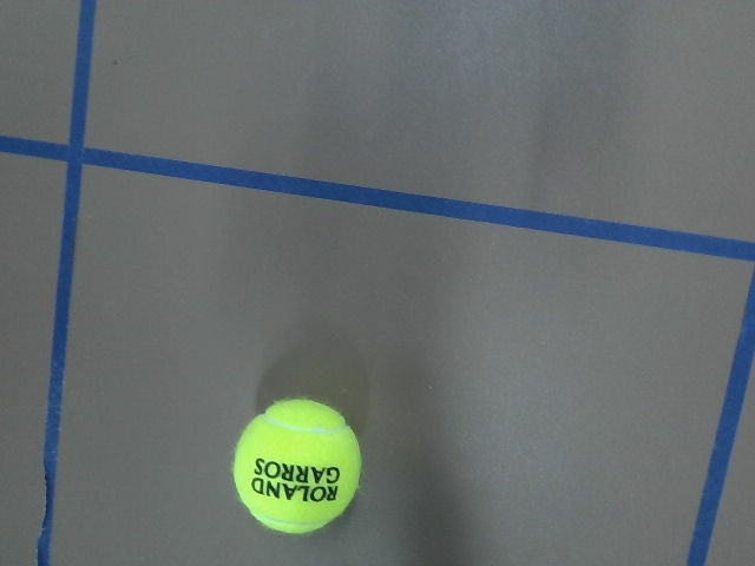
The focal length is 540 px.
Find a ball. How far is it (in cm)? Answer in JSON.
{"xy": [297, 462], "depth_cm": 27.2}
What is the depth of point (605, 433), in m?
0.312
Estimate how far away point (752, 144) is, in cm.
28.8
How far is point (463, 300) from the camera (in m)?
0.315
